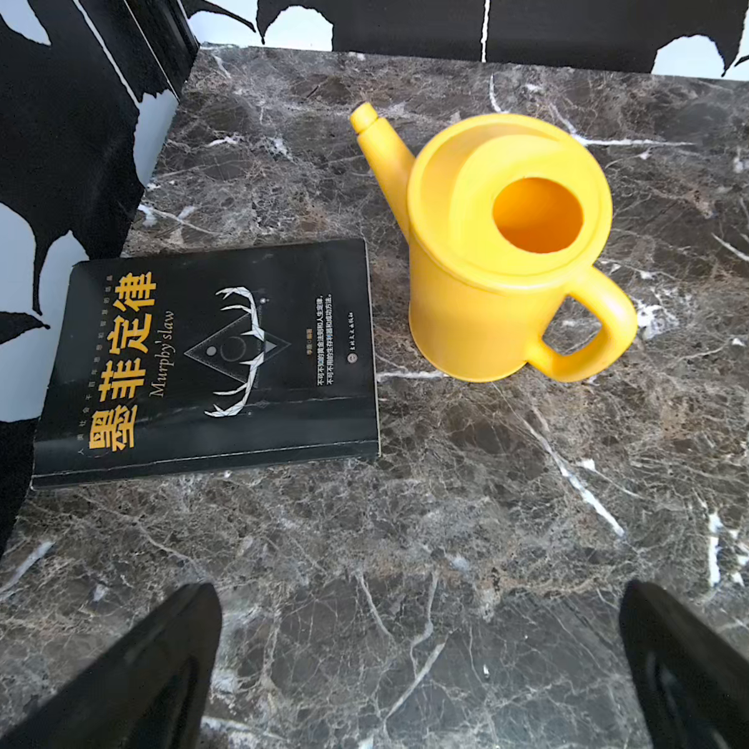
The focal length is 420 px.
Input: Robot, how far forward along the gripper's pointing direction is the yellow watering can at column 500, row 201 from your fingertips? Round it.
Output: Approximately 15 centimetres
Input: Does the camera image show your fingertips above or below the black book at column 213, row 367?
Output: Below
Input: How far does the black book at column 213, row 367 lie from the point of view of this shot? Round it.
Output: Approximately 27 centimetres
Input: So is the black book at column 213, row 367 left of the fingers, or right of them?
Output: Left
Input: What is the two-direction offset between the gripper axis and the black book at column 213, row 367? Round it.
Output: 13 centimetres left, 4 centimetres down
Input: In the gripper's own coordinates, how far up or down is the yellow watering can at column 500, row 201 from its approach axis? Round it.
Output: 6 centimetres up
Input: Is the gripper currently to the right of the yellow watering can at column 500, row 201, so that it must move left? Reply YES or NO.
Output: NO
